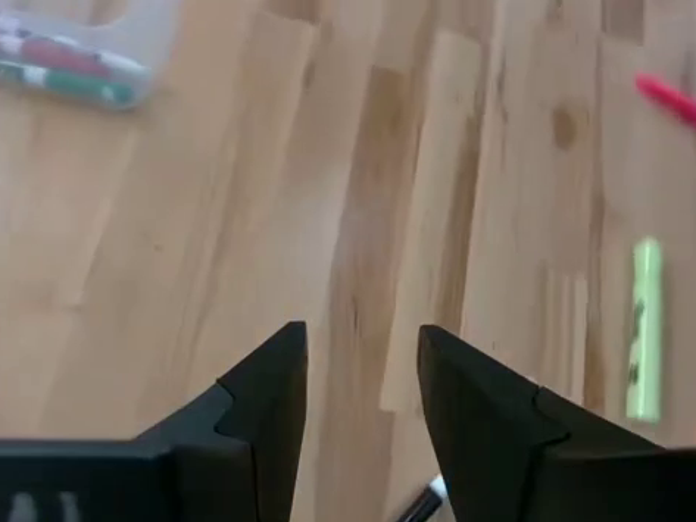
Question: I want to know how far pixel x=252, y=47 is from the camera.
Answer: ~32.4 cm

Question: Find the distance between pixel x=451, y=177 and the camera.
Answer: ~33.2 cm

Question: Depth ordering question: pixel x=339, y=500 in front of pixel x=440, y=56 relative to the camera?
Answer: yes

